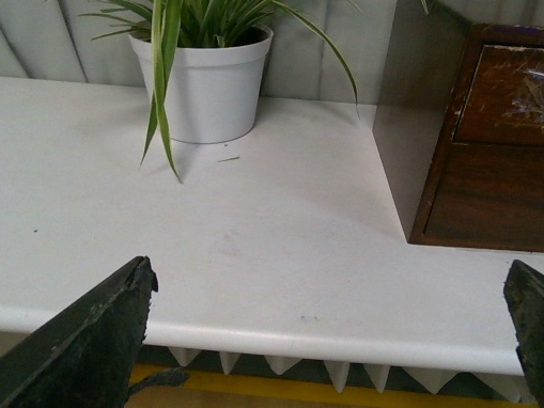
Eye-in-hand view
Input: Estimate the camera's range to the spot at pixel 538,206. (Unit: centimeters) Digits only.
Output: 36.9
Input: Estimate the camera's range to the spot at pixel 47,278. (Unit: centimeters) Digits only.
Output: 36.0
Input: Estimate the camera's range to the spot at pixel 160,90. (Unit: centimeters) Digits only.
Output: 42.2
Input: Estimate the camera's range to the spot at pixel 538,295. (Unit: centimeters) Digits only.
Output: 8.5
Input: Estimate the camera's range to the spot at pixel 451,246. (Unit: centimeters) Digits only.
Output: 40.4
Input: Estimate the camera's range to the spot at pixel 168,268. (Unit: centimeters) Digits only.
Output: 37.4
